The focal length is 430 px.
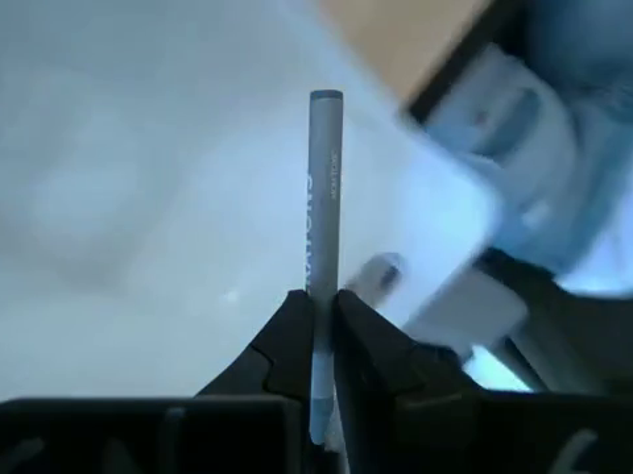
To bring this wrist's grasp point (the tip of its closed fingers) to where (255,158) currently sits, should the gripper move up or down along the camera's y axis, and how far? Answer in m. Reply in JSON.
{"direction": "up", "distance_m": 0.053}

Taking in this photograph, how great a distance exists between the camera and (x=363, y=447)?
0.07 m

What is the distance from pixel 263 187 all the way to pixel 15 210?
97mm

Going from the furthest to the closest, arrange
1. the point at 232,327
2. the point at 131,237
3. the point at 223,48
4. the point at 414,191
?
the point at 414,191 → the point at 232,327 → the point at 131,237 → the point at 223,48

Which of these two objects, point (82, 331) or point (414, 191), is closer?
point (82, 331)

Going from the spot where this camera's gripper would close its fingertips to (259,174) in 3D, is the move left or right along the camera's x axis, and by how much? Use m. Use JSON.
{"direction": "left", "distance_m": 0.027}

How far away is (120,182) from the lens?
0.16 meters

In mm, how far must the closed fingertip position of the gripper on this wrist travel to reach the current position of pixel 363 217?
133

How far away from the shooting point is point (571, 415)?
38mm

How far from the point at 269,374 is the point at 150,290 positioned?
143mm

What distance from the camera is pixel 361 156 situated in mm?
211

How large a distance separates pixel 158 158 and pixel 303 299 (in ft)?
0.31

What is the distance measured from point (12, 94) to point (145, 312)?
0.11 metres

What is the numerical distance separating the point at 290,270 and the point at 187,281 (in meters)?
0.06

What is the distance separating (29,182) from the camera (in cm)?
14.2

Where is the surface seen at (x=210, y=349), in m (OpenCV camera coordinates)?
(-0.057, 0.060, 0.225)

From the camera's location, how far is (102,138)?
145mm

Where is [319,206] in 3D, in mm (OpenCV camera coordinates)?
(0, -7, 95)

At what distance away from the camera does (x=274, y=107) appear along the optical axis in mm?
173

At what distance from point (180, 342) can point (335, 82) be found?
0.14 m

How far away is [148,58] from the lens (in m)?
0.14

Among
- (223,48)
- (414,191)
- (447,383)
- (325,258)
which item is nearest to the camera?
(447,383)

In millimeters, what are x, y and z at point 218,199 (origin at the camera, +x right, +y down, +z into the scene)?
(-43, -16, 184)

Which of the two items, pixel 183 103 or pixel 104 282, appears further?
pixel 104 282

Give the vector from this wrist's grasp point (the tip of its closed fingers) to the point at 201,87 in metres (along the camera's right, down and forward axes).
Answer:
(-0.044, -0.074, 0.043)

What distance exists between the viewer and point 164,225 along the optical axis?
0.584 ft
